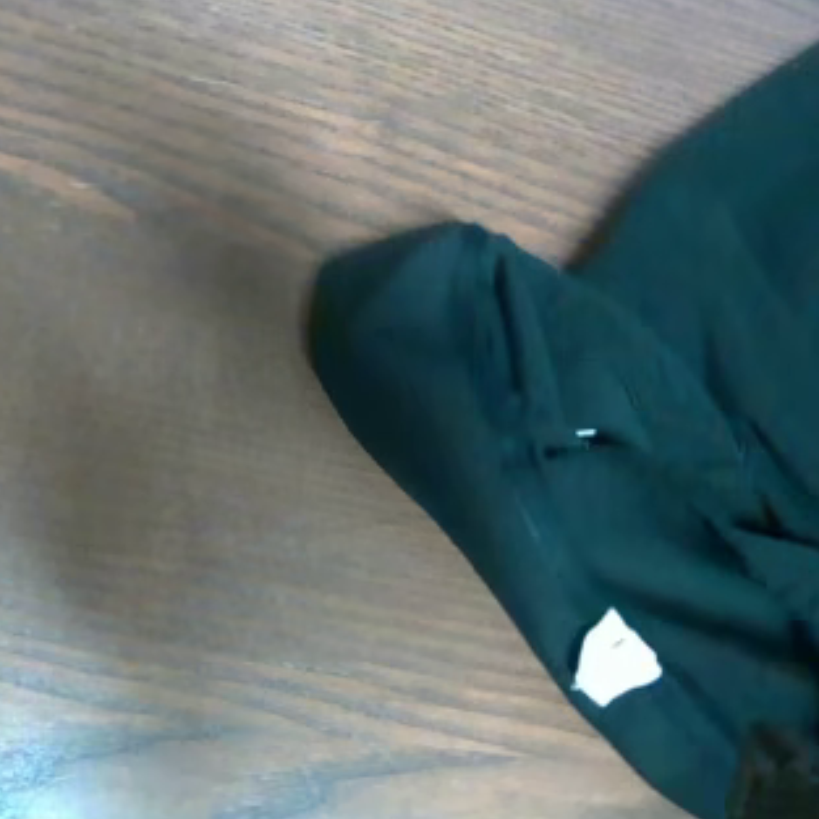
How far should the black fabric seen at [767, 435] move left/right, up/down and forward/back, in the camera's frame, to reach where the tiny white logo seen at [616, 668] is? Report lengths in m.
0.085 left, 0.085 down and 0.056 back

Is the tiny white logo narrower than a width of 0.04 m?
yep

